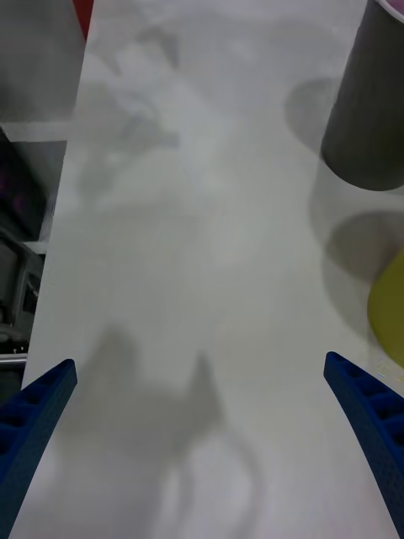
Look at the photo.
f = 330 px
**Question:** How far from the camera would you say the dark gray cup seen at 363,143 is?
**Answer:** Estimated at 454 millimetres.

